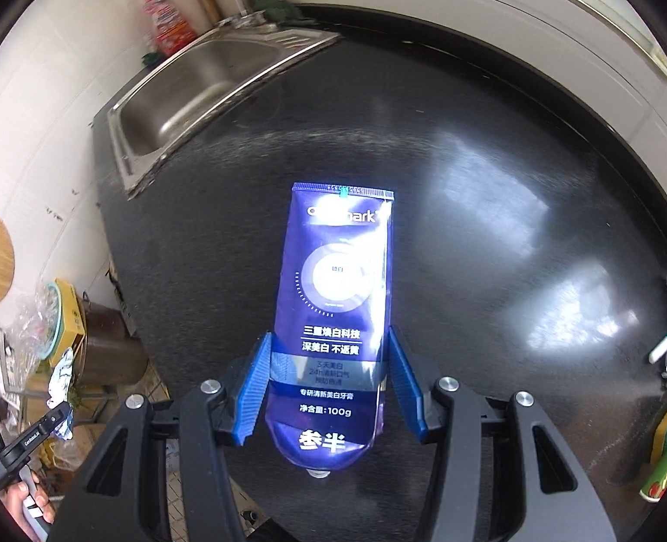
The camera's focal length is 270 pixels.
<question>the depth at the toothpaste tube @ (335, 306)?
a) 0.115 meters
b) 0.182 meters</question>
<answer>a) 0.115 meters</answer>
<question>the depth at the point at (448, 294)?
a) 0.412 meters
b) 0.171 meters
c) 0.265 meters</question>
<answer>b) 0.171 meters</answer>
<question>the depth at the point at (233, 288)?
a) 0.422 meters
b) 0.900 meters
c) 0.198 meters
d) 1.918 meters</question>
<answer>c) 0.198 meters</answer>
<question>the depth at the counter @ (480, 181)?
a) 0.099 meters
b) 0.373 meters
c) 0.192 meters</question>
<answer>c) 0.192 meters</answer>
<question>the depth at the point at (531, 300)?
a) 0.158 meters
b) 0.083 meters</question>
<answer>a) 0.158 meters</answer>
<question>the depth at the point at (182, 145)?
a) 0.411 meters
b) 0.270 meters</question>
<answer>b) 0.270 meters</answer>
